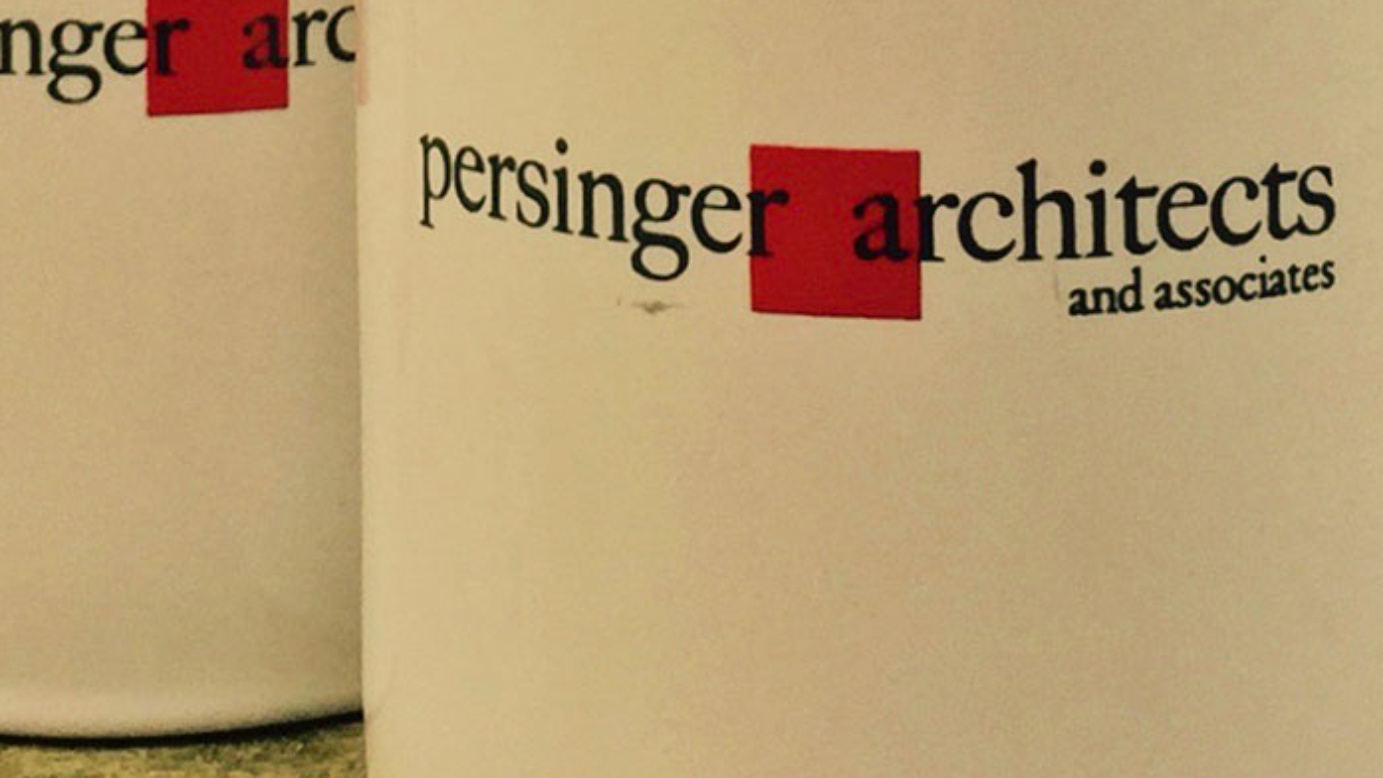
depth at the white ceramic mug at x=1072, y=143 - 35.9 cm
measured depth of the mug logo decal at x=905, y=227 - 36.0 cm
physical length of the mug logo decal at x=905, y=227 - 6.3 cm
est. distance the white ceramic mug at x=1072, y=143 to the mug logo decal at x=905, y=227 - 1.3 cm
